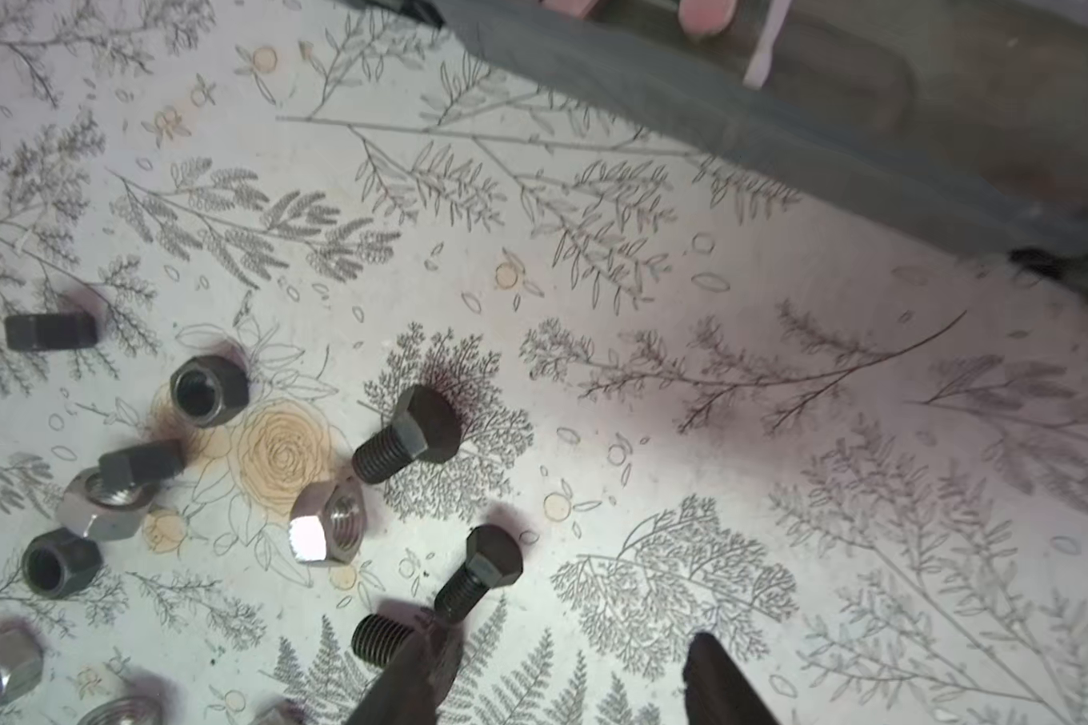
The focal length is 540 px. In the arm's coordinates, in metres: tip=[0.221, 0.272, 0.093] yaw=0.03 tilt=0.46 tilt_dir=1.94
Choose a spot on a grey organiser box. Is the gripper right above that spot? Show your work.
Grey organiser box: at (972, 91)
Where the gripper would land: (597, 518)
Gap right in the picture: about 0.106 m
Gap up in the picture: about 0.117 m
Picture right, in the arm's axes = (cos(yaw), sin(yaw)) = (cos(0.03), sin(0.03)) = (1.000, 0.030)
Picture up, in the arm's axes = (-sin(yaw), cos(yaw)) = (-0.030, 1.000)
Move = gap right * picture right + gap up * picture up = 0.106 * (1.000, 0.030) + 0.117 * (-0.030, 1.000) = (0.102, 0.120) m
Target = tip + move = (0.221, 0.272) + (0.102, 0.120) = (0.323, 0.392) m
Length of the move = sqrt(0.102^2 + 0.120^2) = 0.157 m
Lined up (within 0.02 m)? 0.157 >= 0.02, so no
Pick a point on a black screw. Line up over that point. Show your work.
Black screw: at (492, 562)
Where the gripper would land: (597, 518)
Gap right in the picture: about -0.030 m
Gap up in the picture: about -0.009 m
Picture right, in the arm's axes = (cos(yaw), sin(yaw)) = (cos(0.03), sin(0.03)) = (1.000, 0.030)
Picture up, in the arm's axes = (-sin(yaw), cos(yaw)) = (-0.030, 1.000)
Move = gap right * picture right + gap up * picture up = -0.030 * (1.000, 0.030) + (-0.009) * (-0.030, 1.000) = (-0.030, -0.010) m
Target = tip + move = (0.221, 0.272) + (-0.030, -0.010) = (0.191, 0.262) m
Length of the move = sqrt((-0.030)^2 + (-0.010)^2) = 0.032 m
Lined up before moving (within 0.02 m)? 0.032 >= 0.02, so no
